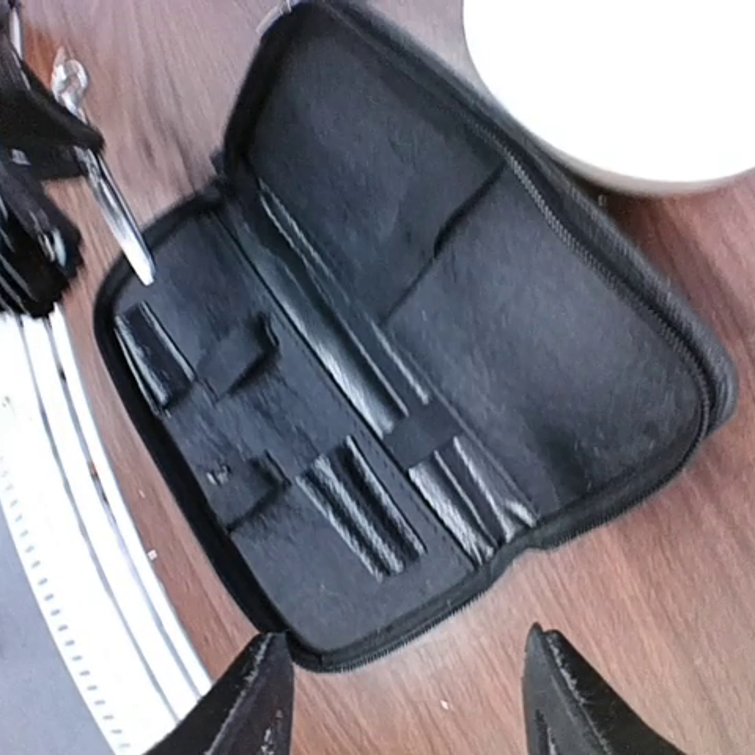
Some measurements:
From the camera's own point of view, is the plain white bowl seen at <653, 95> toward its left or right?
Right
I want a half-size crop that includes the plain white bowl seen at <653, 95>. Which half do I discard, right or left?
Left
